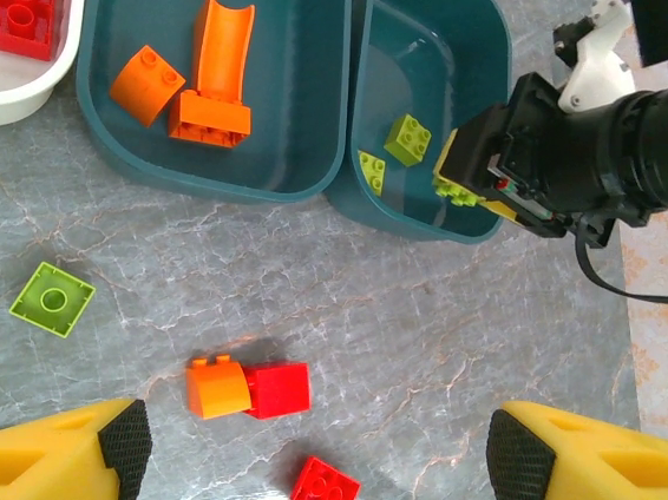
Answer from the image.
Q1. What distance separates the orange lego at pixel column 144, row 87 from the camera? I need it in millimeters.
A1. Approx. 289 millimeters.

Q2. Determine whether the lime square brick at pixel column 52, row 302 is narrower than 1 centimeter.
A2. No.

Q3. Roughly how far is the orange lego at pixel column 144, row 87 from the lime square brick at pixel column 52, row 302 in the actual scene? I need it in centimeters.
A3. Approx. 14.0 centimeters.

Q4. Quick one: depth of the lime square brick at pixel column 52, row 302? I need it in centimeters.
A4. Approx. 25.5 centimeters.

